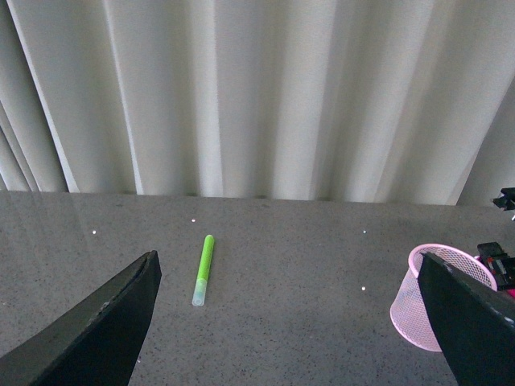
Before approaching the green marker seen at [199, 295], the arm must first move 8.8 cm to the left and 26.6 cm down.
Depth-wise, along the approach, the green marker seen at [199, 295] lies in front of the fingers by 23.6 cm.
